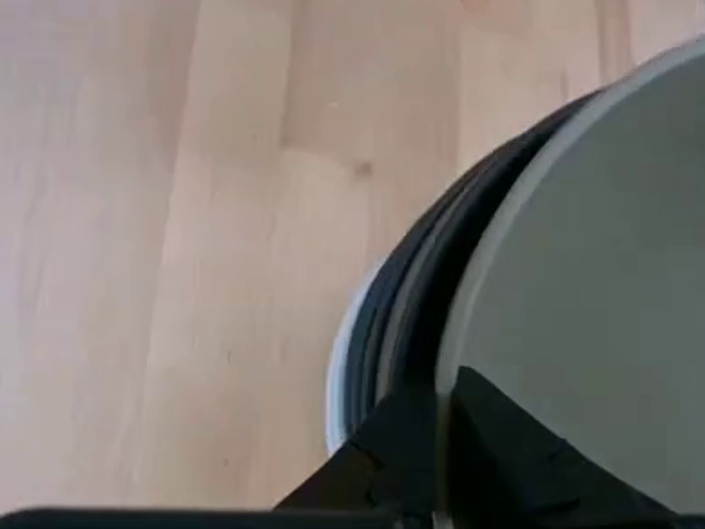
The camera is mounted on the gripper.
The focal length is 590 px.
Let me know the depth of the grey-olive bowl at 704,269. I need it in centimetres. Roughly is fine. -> 13 cm.
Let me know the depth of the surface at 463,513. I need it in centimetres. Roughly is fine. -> 8 cm.
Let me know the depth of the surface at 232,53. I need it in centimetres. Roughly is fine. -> 31 cm.
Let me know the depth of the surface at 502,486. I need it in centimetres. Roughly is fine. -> 6 cm.
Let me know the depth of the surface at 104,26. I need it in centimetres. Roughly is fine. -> 30 cm.
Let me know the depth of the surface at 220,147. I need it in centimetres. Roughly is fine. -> 30 cm.
